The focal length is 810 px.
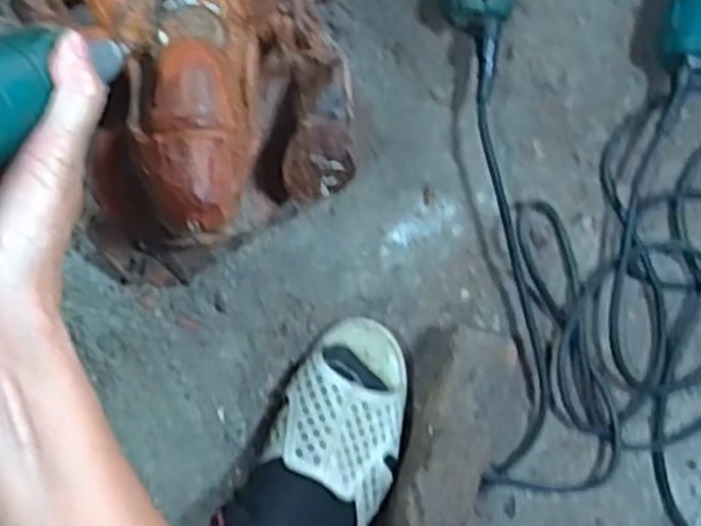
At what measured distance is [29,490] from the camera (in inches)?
12.37

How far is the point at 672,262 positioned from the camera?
25.05 inches

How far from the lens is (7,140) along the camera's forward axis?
313 millimetres

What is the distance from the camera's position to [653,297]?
635 millimetres

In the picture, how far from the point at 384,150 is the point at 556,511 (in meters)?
0.293

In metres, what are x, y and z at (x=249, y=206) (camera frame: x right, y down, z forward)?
(-0.064, -0.036, 0.504)

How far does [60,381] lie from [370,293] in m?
0.327

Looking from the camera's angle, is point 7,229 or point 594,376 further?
point 594,376

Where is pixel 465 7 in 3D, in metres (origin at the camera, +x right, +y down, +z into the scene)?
(0.079, -0.176, 0.557)

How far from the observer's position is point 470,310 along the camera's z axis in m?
0.625

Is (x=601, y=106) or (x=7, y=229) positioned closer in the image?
(x=7, y=229)

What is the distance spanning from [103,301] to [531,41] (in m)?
0.370

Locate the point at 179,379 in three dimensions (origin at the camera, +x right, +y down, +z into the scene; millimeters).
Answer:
(-124, 84, 589)

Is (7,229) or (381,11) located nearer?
(7,229)

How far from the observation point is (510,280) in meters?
0.617

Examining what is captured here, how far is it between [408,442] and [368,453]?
0.036 meters

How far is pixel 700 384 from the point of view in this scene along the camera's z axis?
2.112 ft

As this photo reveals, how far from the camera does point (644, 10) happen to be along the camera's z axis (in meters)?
0.626

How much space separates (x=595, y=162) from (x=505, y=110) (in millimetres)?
77

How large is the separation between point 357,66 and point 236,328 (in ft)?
0.698

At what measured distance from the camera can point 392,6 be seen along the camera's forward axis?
1.964 ft
